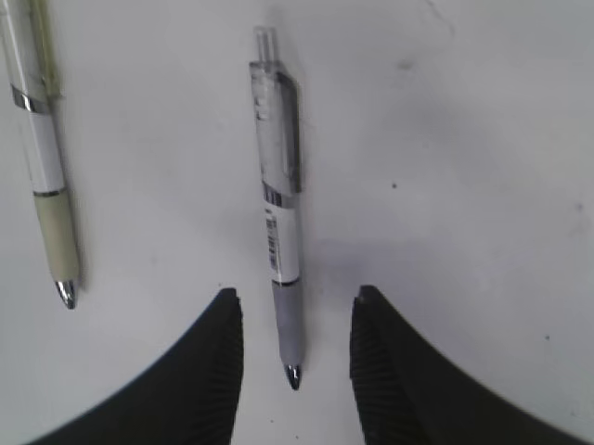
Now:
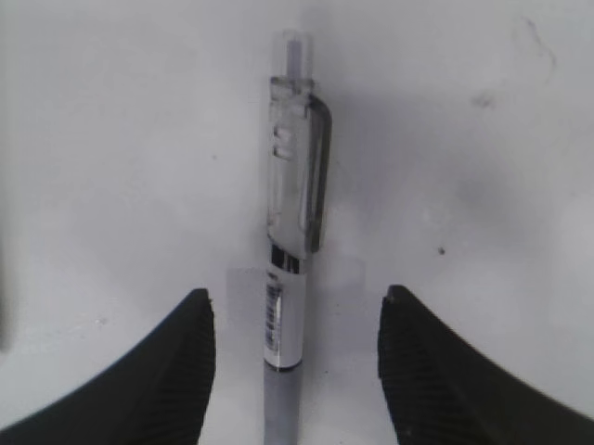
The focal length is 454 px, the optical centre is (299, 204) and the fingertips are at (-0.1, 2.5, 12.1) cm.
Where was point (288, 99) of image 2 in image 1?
[262, 77]
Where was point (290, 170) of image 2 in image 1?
[270, 128]
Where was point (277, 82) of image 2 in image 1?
[253, 66]
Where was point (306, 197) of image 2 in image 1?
[286, 151]
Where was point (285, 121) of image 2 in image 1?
[262, 93]
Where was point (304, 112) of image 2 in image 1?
[274, 85]
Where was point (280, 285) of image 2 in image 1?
[274, 217]
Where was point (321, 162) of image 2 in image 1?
[293, 122]
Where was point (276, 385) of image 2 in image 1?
[281, 296]
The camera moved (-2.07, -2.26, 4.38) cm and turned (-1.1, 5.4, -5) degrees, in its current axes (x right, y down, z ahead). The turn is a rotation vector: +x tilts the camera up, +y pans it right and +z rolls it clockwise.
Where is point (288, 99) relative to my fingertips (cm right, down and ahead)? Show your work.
Same point in image 1: (262, 77)
Lens distortion: small
Without the rotation = (262, 77) rotated by (1.1, -5.4, 5) degrees = (230, 61)
Parallax in x = 230 - 288 = -58 px
Pixels from centre = 230 - 299 = -69 px
Depth = (focal length · move right - pixels from centre · move ahead) / parallax = (454 · (-2.07) - (-69) · 4.38) / (-58) = (-939.78 - (-302.22)) / (-58) = -637.56 / (-58) = 11.0 cm
Right of the camera = (x - centre x) · depth / focal length = (288 - 299) · 11.0 / 454 = -0.3 cm
Down from the camera = (y - centre y) · depth / focal length = (99 - 204) · 11.0 / 454 = -2.5 cm
Offset = (right, down, depth) - fingertips = (-0.3, -2.5, 11.0) - (-0.1, 2.5, 12.1) = (-0.2, -5.0, -1.1) cm
Between the fingers? no
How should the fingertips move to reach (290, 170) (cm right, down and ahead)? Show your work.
Same point in image 1: (270, 128)
Lens distortion: small
Without the rotation = (270, 128) rotated by (1.1, -5.4, 5) degrees = (234, 114)
Parallax in x = 234 - 290 = -56 px
Pixels from centre = 234 - 299 = -65 px
Depth = (focal length · move right - pixels from centre · move ahead) / parallax = (454 · (-2.07) - (-65) · 4.38) / (-56) = (-939.78 - (-284.7)) / (-56) = -655.08 / (-56) = 11.7 cm
Right of the camera = (x - centre x) · depth / focal length = (290 - 299) · 11.7 / 454 = -0.2 cm
Down from the camera = (y - centre y) · depth / focal length = (170 - 204) · 11.7 / 454 = -0.9 cm
Offset = (right, down, depth) - fingertips = (-0.2, -0.9, 11.7) - (-0.1, 2.5, 12.1) = (-0.1, -3.4, -0.4) cm
Between the fingers? no
